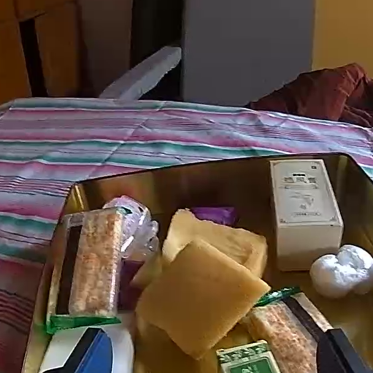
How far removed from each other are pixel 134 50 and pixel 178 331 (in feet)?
3.80

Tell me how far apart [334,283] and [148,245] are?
0.511 feet

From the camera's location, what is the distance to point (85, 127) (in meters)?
0.59

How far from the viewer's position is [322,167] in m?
0.33

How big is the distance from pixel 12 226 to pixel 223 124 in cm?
32.3

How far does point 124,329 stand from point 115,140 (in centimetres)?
35.1

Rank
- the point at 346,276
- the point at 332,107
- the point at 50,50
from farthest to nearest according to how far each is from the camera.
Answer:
1. the point at 50,50
2. the point at 332,107
3. the point at 346,276

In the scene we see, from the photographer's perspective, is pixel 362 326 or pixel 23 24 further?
pixel 23 24

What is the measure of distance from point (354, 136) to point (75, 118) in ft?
1.47

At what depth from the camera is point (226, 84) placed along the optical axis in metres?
1.08

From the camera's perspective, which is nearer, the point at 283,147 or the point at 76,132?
the point at 283,147

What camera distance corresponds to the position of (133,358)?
22.2 centimetres

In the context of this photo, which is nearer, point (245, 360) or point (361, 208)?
point (245, 360)

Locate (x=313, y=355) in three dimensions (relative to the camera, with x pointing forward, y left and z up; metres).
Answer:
(0.201, -0.076, -0.101)

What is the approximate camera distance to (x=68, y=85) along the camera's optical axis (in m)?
1.34

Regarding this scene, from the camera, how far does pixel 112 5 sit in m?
1.34

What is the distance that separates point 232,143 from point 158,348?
31.0cm

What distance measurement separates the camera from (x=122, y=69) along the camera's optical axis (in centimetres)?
145.9

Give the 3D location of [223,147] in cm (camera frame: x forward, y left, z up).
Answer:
(48.7, -4.8, 5.1)

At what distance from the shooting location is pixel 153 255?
0.32m

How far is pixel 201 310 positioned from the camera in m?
0.21

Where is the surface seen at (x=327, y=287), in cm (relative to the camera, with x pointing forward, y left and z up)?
(24.8, -10.0, -7.1)

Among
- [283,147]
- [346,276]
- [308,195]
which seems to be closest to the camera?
[346,276]
